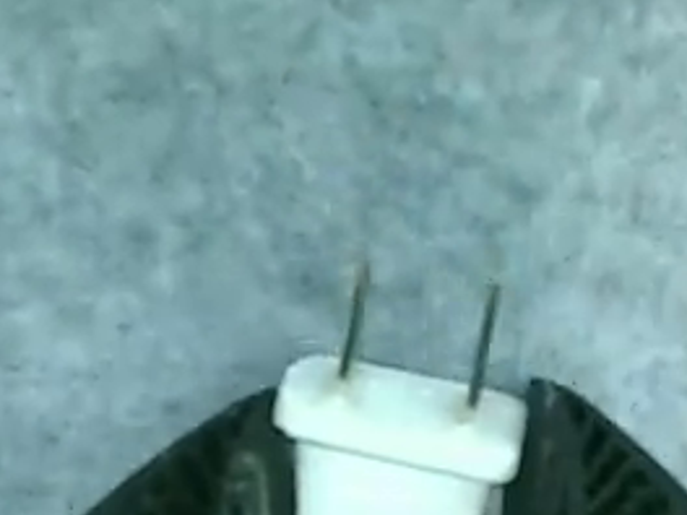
<question>How far does the white two-prong plug near (383, 469) lie from the point of view of this shot (mm)? A rough figure will do.</question>
<answer>It's roughly 111 mm from the lens.</answer>
<question>From the camera's point of view, is the spot at (71, 136) more than 200 mm away?</question>
<answer>No.</answer>
<question>quick q: the spot at (467, 35) under 140 mm from the cam?</question>
<answer>Yes.</answer>
<question>How distant is the spot at (350, 474) from the white two-prong plug near (383, 469) (mm)? A rough figure will do.</question>
<answer>About 3 mm.</answer>
<question>From the camera, how far is the spot at (350, 474) (mm)? A rough figure will do.</question>
<answer>The depth is 111 mm.</answer>
<question>Estimate the distance between the camera and the spot at (435, 456). (Unit: mm) A rough figure will do.</question>
<answer>108 mm.</answer>
<question>Work out how far the spot at (206, 243) is from the spot at (19, 230). (Unit: mm) A rough figure will do.</question>
<answer>Close to 19 mm.</answer>
